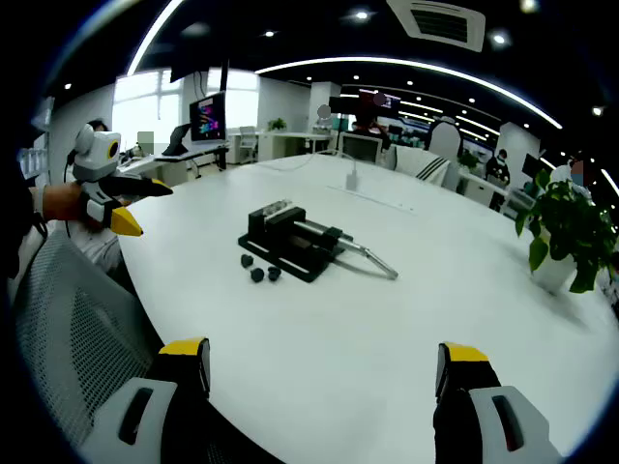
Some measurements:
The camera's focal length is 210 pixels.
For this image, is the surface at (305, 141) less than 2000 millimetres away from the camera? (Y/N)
N
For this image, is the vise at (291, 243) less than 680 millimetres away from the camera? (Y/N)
Y
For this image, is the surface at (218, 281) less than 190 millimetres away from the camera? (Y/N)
N
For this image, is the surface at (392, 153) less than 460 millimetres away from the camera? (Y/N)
N
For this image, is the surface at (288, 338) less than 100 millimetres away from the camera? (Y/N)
N
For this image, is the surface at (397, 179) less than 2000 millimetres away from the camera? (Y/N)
Y
